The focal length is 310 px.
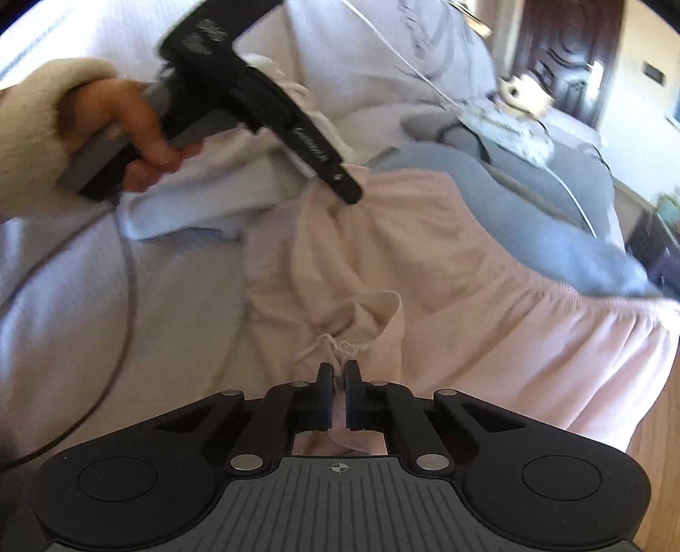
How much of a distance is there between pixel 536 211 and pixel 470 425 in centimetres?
25.5

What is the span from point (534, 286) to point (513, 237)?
5.5 centimetres

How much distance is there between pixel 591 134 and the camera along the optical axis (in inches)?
42.80

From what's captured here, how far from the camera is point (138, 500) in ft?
0.124

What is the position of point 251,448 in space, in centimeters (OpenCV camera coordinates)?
(-1.9, 3.3, 5.9)

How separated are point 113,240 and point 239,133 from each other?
0.180 metres

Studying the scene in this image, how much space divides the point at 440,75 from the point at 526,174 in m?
0.636

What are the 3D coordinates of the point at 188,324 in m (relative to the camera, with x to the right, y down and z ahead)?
(-0.124, 0.027, 0.235)

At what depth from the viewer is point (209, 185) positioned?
283 millimetres

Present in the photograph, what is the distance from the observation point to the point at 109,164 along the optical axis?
0.418 feet

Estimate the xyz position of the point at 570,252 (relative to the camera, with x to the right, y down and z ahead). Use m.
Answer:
(0.187, -0.032, 0.208)

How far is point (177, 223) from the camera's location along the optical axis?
0.939 feet

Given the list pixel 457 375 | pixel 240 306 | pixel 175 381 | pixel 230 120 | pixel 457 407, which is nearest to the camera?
pixel 457 407

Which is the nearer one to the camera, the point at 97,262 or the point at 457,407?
the point at 457,407

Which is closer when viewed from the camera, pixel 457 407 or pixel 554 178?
pixel 457 407

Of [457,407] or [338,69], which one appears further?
[338,69]

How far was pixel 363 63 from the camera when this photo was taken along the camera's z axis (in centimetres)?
54.3

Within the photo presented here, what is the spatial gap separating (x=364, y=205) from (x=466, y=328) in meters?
0.135

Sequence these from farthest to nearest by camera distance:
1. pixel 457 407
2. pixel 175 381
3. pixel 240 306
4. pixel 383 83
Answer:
pixel 383 83 → pixel 240 306 → pixel 175 381 → pixel 457 407

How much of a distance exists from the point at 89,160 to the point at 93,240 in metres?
0.205

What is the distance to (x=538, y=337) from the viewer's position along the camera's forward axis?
0.164 m

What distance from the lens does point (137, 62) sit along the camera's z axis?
25.9 centimetres

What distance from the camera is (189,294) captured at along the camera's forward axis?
0.839 feet
